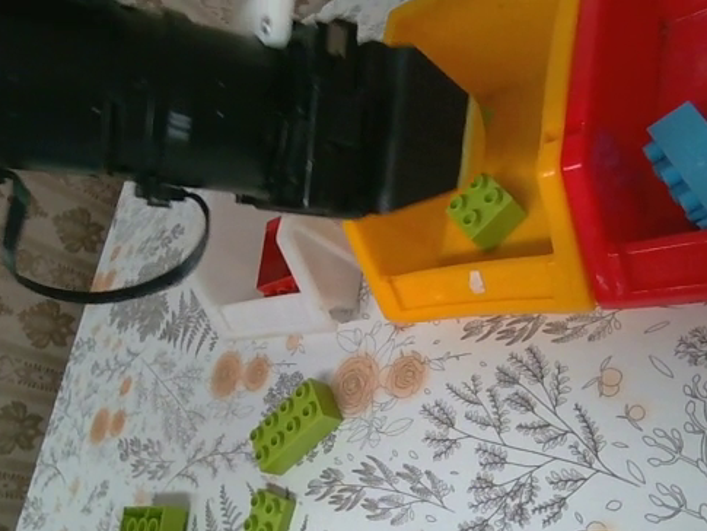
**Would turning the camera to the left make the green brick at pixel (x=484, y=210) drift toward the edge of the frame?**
Yes

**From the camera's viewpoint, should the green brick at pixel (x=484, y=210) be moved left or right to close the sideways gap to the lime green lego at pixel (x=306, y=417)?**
Left

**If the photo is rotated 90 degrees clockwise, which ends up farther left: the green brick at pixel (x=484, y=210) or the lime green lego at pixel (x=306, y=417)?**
The lime green lego

